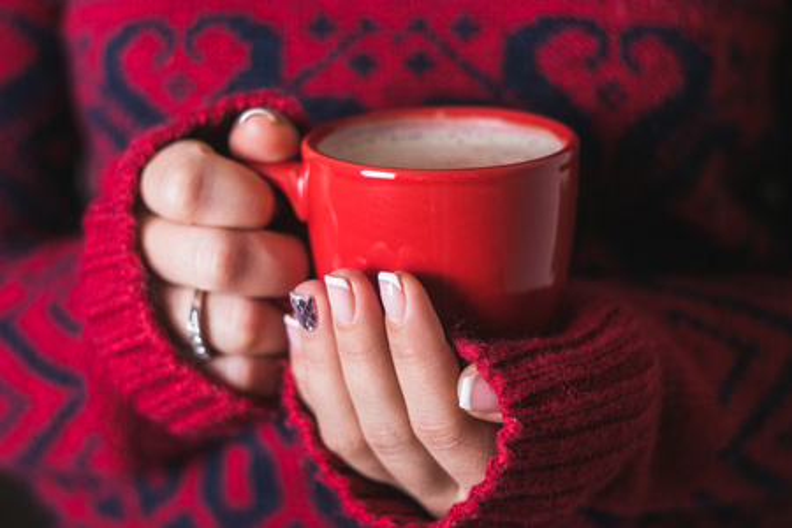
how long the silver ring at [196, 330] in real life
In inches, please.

0.9 in

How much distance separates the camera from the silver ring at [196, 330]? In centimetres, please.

32.5 cm

